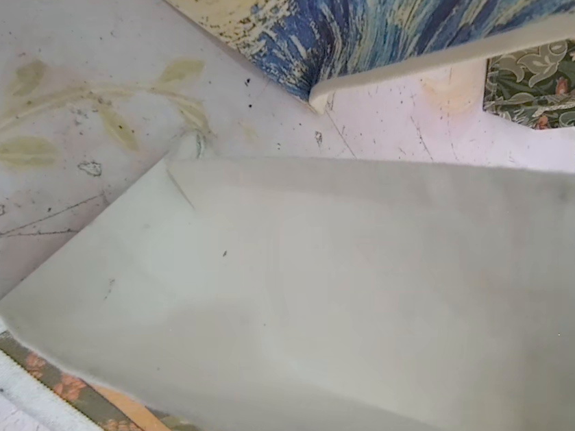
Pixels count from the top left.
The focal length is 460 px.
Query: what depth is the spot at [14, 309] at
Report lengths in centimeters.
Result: 21.0cm
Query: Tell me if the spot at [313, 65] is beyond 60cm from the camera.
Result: No
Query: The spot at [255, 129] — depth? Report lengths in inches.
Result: 11.4in
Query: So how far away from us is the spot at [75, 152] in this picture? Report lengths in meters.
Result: 0.227m
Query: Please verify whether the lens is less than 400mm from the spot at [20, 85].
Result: Yes
